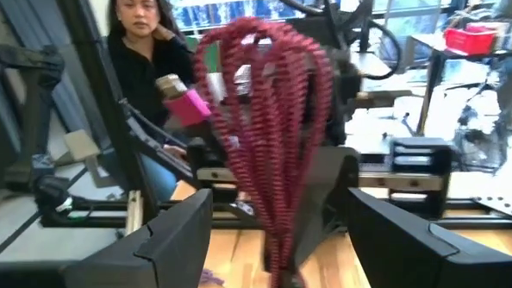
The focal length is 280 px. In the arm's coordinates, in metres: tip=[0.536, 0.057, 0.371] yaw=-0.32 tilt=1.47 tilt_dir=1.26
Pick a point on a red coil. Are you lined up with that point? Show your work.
Red coil: pixel (271, 153)
Where the gripper would land if it went straight down: (289, 279)
Error right in the image ~ -0.004 m
Error up in the image ~ 0.008 m
Image right, in the arm's axes = (cos(yaw), sin(yaw)) = (cos(-0.32), sin(-0.32)) = (0.949, -0.315)
Image up, in the arm's axes = (-sin(yaw), cos(yaw)) = (0.315, 0.949)
Move = error right * image right + error up * image up = -0.004 * (0.949, -0.315) + 0.008 * (0.315, 0.949) = (-0.001, 0.009) m
New position = tip + move = (0.536, 0.057) + (-0.001, 0.009) = (0.535, 0.066) m
Length of the move = sqrt((-0.001)**2 + 0.009**2) = 0.009 m
Lined up (within 0.02 m)? 0.009 < 0.02, so yes
